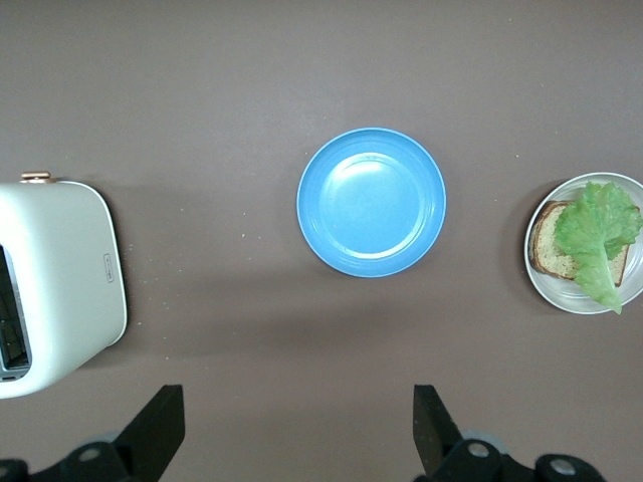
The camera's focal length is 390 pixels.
Question: Of the gripper's right or left sides in the wrist camera view, which one has the toaster?
Answer: left

Question: Which side of centre, left or right, is the only one the toaster is absent from?
Answer: right

